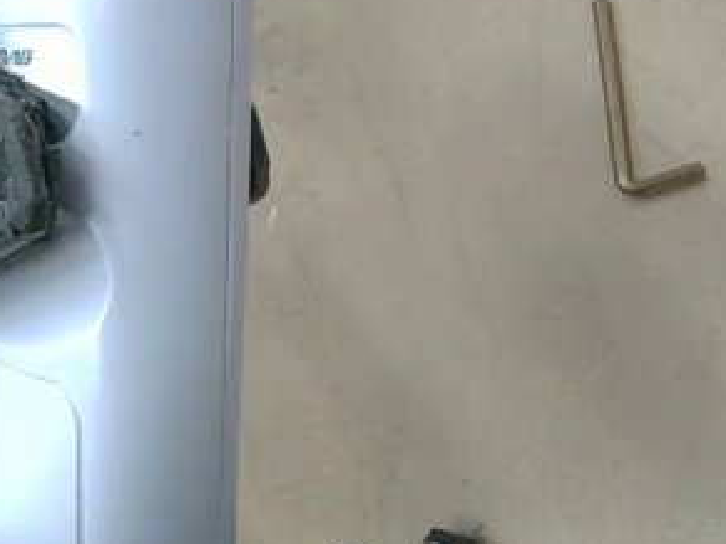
Q: distance camera the point at 165,353
In mm, please. A rough figure will do. Reply in plain English.
A: Depth: 118 millimeters.
Q: The point at 187,334 nearer to the lens than the point at 590,40? Return a boolean.
A: True
Q: How much distance separates the camera from the point at 155,281 in mm? A rough figure will do. Reply in plain English.
A: 116 millimeters, roughly.
Q: Please tell me whether the point at 68,105 or the point at 635,398 is farther from the camera. Reply in plain English.
A: That's the point at 635,398.
Q: Is distance camera to the point at 192,428 smaller than 60 millimeters? Return a boolean.
A: False
Q: How far apart, point to point, are the point at 165,353 and the point at 590,40 in mm? A rough figure will do. Reply in plain English.
A: Around 235 millimeters, point to point.
